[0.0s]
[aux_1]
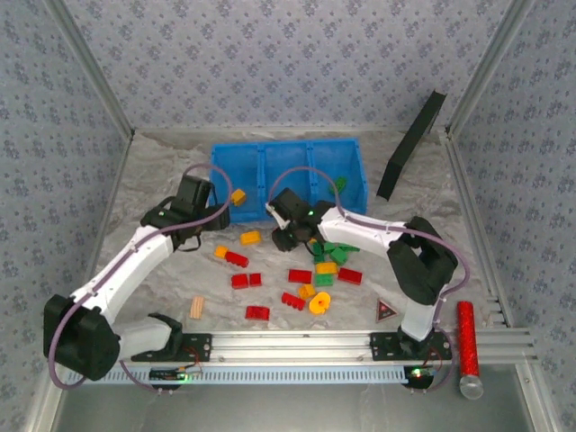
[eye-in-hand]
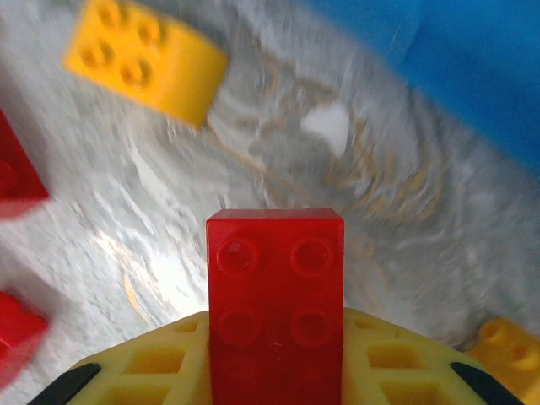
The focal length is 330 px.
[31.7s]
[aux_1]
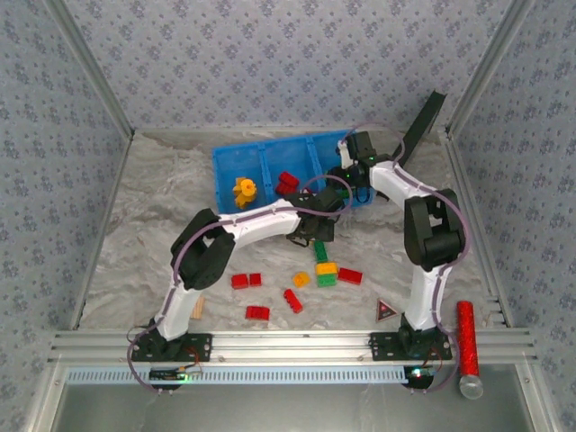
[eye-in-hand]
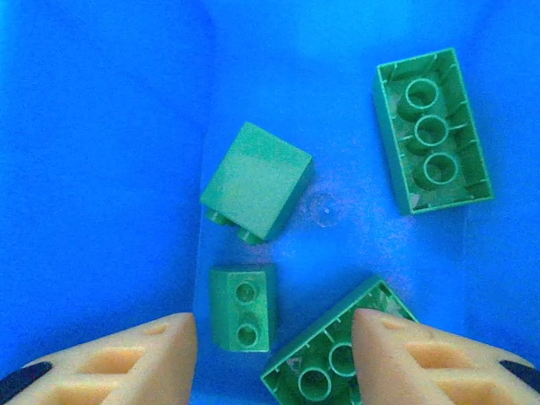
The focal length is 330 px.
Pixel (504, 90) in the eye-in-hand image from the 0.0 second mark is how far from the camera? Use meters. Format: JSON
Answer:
{"estimate_m": 0.126}
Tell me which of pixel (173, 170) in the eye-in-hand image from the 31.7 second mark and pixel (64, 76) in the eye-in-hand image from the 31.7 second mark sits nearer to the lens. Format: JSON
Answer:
{"estimate": "pixel (64, 76) in the eye-in-hand image from the 31.7 second mark"}
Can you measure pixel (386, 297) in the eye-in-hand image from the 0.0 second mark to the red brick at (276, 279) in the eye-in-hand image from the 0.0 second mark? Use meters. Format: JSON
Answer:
{"estimate_m": 0.081}
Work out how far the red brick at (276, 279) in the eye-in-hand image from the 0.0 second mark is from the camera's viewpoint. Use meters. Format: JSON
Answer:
{"estimate_m": 0.073}
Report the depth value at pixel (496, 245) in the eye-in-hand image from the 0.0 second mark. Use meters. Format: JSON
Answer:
{"estimate_m": 0.131}
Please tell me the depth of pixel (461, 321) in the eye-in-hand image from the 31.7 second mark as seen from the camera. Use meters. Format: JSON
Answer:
{"estimate_m": 0.142}
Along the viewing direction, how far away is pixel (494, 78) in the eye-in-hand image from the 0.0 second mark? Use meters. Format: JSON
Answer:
{"estimate_m": 0.126}
